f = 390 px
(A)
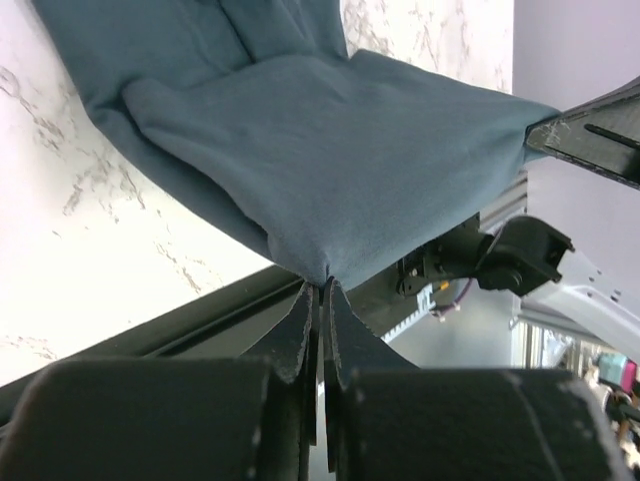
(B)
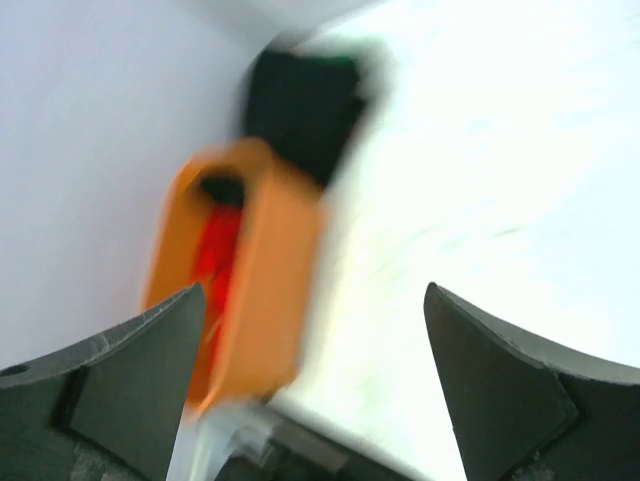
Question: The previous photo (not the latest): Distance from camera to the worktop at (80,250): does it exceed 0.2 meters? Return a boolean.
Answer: true

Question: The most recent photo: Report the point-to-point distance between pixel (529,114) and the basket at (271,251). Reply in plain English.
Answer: I get 0.37 meters.

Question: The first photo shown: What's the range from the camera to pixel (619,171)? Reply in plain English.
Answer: Pixel (619,171) sits about 0.25 meters away.

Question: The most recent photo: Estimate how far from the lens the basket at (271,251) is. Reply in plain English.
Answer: Somewhere near 0.54 meters.

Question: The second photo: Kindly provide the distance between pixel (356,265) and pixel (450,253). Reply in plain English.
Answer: roughly 0.15 meters

